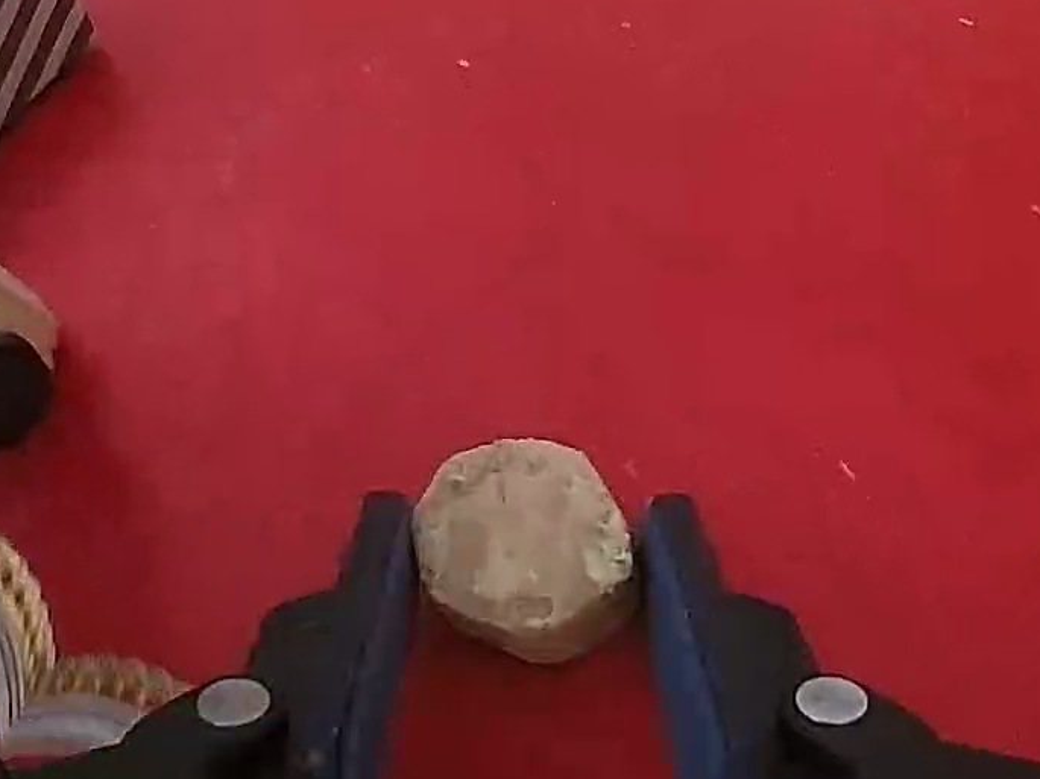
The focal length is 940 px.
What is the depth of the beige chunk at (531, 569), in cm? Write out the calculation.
Actual size ≈ 3.1 cm
Endpoints: (472, 450), (575, 657)
Size in the image = √((575 - 472)² + (657 - 450)²) = 231 px
Depth = focal length × actual size / size in the image = 940 × 3.1 / 231 = 12.6 cm
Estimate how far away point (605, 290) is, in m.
0.16
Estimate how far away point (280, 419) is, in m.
0.15
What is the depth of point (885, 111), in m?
0.18
